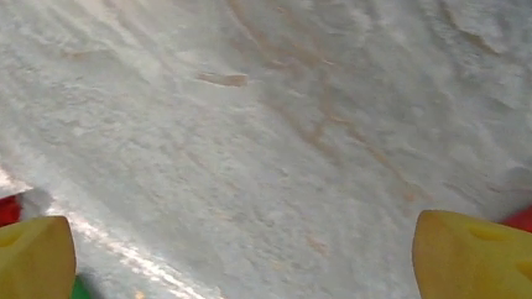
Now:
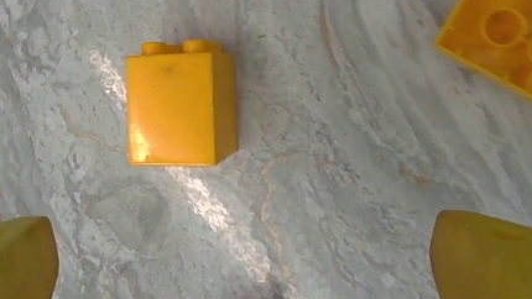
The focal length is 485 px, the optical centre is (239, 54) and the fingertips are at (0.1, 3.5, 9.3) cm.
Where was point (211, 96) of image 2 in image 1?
out of view
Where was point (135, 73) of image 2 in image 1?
out of view
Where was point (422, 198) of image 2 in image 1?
[81, 66]
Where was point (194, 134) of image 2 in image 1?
out of view
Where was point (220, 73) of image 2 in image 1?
out of view
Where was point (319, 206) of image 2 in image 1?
[20, 101]
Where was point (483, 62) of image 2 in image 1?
out of view
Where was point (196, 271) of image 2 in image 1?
out of view
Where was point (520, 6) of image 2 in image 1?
out of view
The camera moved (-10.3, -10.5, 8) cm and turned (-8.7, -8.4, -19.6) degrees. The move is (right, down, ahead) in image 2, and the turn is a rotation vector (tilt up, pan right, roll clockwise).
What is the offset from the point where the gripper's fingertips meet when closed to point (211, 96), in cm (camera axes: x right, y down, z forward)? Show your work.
Same point in image 1: out of view, so can't triangulate
Depth by eye ≈ 16.1 cm
Right of the camera = (x - centre x) · depth / focal length = (211 - 239) · 16.1 / 485 = -0.9 cm
Down from the camera = (y - centre y) · depth / focal length = (96 - 54) · 16.1 / 485 = 1.4 cm
From the fingertips = (right, down, depth) - fingertips = (-0.9, 1.4, 16.1) - (0.1, 3.5, 9.3) = (-1.0, -2.1, 6.8) cm
Between the fingers? no
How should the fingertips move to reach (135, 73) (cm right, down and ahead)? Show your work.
Same point in image 1: out of view, so can't triangulate
Depth by eye ≈ 16.8 cm
Right of the camera = (x - centre x) · depth / focal length = (135 - 239) · 16.8 / 485 = -3.6 cm
Down from the camera = (y - centre y) · depth / focal length = (73 - 54) · 16.8 / 485 = 0.7 cm
From the fingertips = (right, down, depth) - fingertips = (-3.6, 0.7, 16.8) - (0.1, 3.5, 9.3) = (-3.7, -2.8, 7.5) cm
Between the fingers? no
